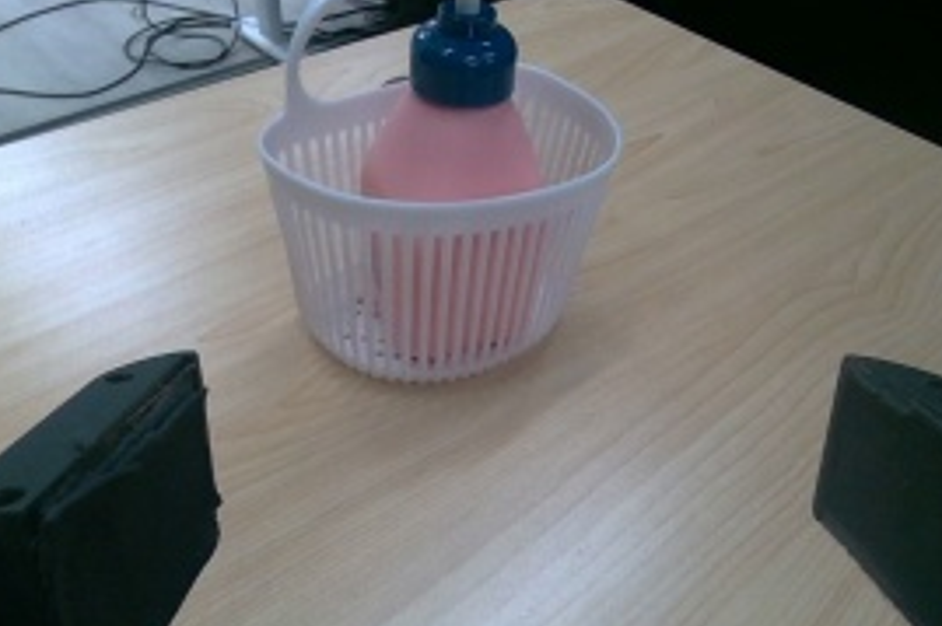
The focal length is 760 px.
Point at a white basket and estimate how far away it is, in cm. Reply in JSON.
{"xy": [428, 281], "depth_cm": 28.3}
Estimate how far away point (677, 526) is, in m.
0.294
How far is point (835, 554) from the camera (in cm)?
29.1
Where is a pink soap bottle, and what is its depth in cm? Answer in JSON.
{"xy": [449, 152], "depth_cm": 26.9}
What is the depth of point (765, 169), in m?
0.475
